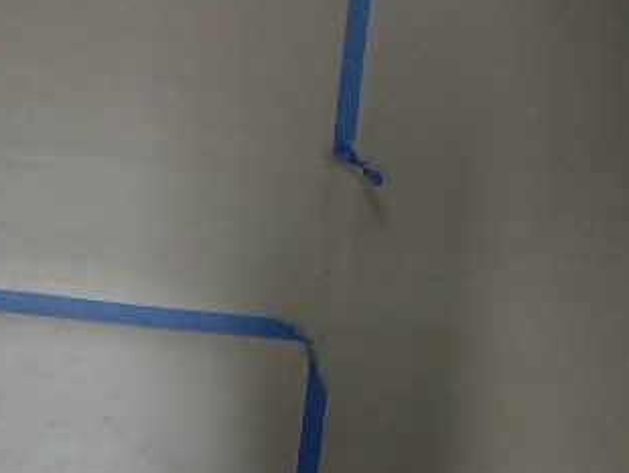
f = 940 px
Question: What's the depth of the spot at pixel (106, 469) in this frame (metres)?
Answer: Looks like 0.466 metres.

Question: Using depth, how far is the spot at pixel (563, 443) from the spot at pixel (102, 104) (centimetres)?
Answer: It comes to 27.8 centimetres.

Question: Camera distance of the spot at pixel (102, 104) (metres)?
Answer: Close to 0.441 metres.

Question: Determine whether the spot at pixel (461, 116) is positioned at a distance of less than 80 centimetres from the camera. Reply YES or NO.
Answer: YES

